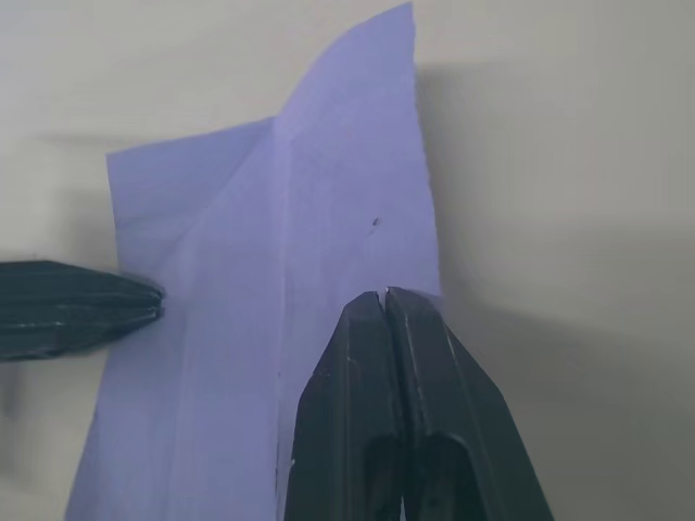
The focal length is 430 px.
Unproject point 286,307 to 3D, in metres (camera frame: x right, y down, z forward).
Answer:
(-0.018, 0.014, 0.121)

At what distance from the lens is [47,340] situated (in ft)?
0.451

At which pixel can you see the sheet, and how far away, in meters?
[316, 217], 0.123 meters

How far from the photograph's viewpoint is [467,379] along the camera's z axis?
0.213ft

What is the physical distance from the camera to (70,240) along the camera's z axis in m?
0.178

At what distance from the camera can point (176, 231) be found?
15.3 centimetres

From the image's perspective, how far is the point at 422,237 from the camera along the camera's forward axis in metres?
0.100

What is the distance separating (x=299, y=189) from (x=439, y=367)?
0.270 ft

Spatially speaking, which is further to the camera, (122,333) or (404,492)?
(122,333)

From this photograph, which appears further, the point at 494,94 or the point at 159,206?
the point at 159,206

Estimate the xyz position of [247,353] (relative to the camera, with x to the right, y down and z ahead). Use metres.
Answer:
(-0.030, 0.029, 0.127)

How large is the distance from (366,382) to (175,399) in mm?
102

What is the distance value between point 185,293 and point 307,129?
0.070 meters

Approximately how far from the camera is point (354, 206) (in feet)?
0.371

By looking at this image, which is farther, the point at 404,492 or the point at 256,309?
the point at 256,309

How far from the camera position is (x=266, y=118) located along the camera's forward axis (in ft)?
0.468

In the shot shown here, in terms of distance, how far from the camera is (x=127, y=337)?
0.152 m
